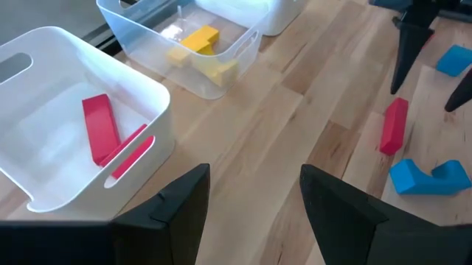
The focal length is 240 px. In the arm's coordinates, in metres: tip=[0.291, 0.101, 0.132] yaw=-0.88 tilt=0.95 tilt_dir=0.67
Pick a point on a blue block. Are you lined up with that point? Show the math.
Blue block: pixel (450, 180)
Going straight down, the gripper lands at: (243, 239)
Gap right in the picture: about 0.210 m
Gap up in the picture: about 0.051 m
Picture right, in the arm's axes = (cos(yaw), sin(yaw)) = (cos(-0.88), sin(-0.88)) = (0.637, -0.771)
Picture up, in the arm's axes = (-sin(yaw), cos(yaw)) = (0.771, 0.637)
Move = gap right * picture right + gap up * picture up = 0.210 * (0.637, -0.771) + 0.051 * (0.771, 0.637) = (0.173, -0.129) m
New position = tip + move = (0.291, 0.101) + (0.173, -0.129) = (0.464, -0.028) m
Distance to move = sqrt(0.173^2 + (-0.129)^2) = 0.216 m
Lined up (within 0.02 m)? 0.216 >= 0.02, so no
